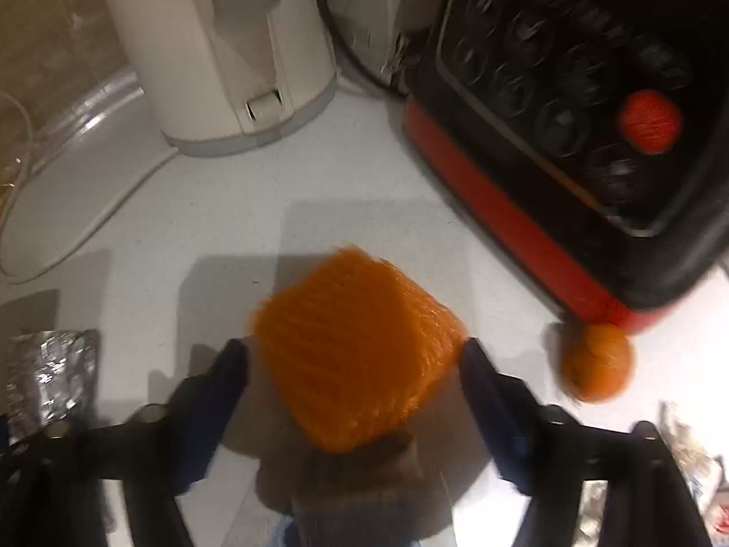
Input: Can the hand, opened 4 cm, get around the orange netted foam sleeve at (357, 345)?
Output: No
Input: If I'm looking through this camera, how far away is the orange netted foam sleeve at (357, 345) (centimetres)? Number only.
Output: 11.4
